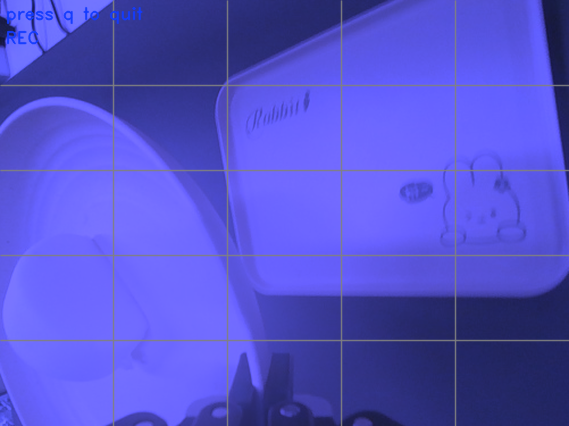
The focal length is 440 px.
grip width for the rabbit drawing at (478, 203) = 2 in
